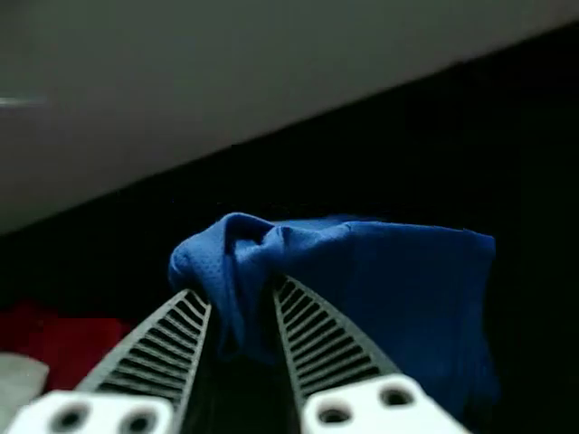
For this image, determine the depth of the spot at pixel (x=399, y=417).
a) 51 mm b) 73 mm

b

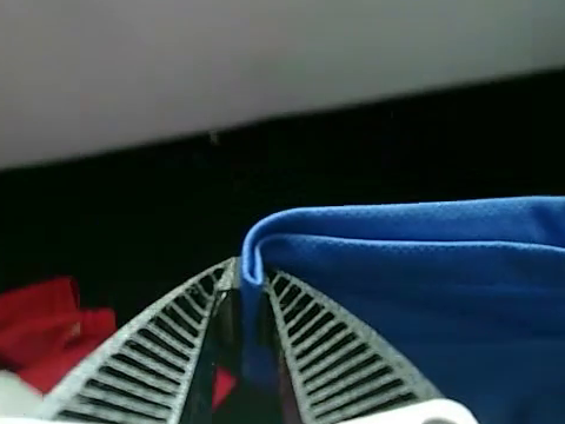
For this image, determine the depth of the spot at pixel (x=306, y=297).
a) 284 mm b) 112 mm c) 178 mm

b

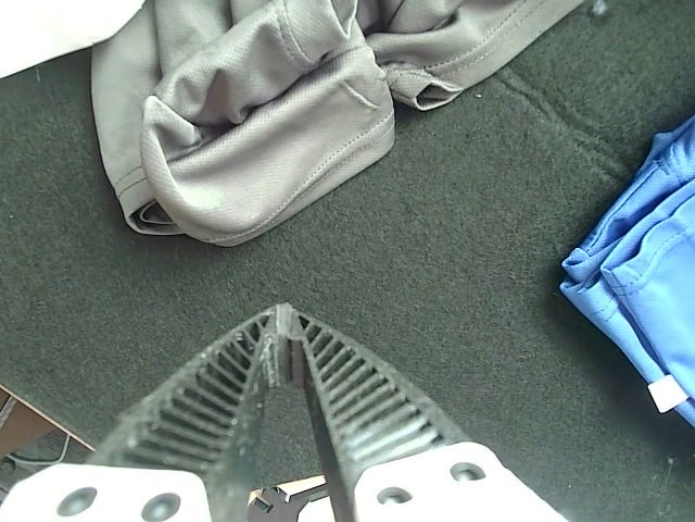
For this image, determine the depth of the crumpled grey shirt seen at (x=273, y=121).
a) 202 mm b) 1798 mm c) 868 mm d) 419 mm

a

